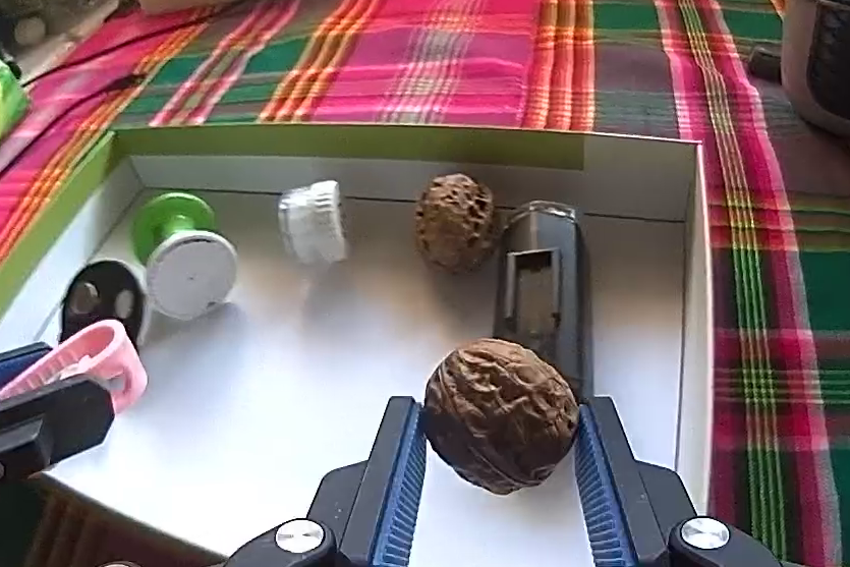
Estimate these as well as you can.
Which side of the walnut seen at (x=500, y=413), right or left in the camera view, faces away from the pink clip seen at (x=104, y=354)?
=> Right
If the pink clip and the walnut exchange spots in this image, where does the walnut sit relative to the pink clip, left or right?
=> Left
